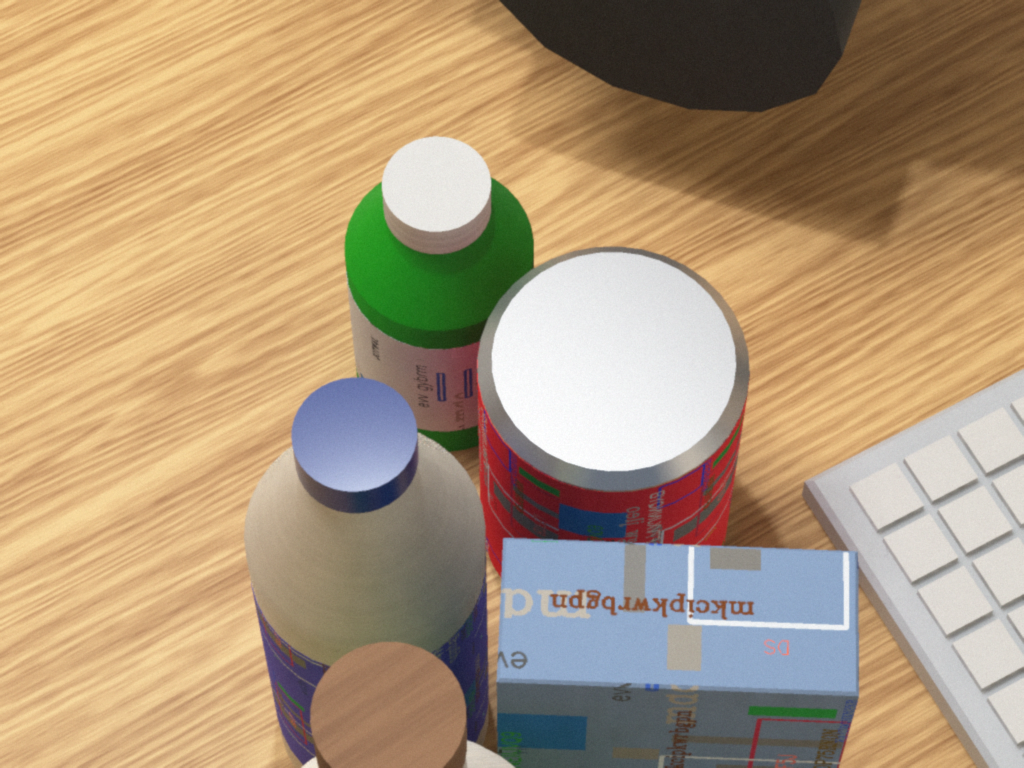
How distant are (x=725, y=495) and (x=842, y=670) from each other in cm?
15.0

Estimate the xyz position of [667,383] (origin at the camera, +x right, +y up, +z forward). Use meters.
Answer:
(0.042, 0.000, 0.848)

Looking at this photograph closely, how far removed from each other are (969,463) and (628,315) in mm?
143

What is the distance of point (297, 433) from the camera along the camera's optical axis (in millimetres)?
750

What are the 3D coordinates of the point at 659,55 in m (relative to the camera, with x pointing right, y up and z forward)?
(0.043, 0.097, 0.928)

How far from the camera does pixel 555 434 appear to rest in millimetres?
841

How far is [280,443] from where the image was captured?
37.84 inches

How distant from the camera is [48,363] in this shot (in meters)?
0.973

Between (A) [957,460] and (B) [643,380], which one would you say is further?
(A) [957,460]

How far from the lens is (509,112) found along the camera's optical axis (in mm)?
1012

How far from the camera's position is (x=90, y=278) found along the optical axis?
38.82 inches

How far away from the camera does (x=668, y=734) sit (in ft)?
2.537

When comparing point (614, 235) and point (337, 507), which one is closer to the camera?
point (337, 507)

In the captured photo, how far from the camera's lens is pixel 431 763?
600mm

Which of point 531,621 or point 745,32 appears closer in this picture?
point 531,621

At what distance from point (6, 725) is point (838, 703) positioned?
11.22 inches

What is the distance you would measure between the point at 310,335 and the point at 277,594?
199mm
